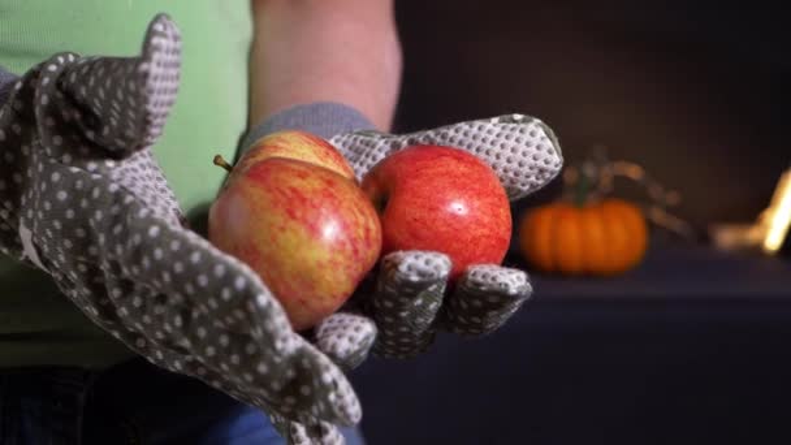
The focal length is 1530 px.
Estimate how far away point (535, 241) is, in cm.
141.1
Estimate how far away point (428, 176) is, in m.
0.709
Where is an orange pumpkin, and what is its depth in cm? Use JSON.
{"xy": [584, 237], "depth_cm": 137.5}
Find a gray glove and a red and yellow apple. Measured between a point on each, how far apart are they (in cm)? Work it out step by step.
Gray glove: pixel (424, 273), depth ≈ 62.5 cm
Red and yellow apple: pixel (297, 223), depth ≈ 66.0 cm
Difference across the image ≈ 5.8 cm
Depth difference = 66.0 - 62.5 = 3.5 cm
Distance = sqrt(difference across the image^2 + depth difference^2) = sqrt(5.8^2 + 3.5^2) = 6.8 cm
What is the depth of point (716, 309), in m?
1.224
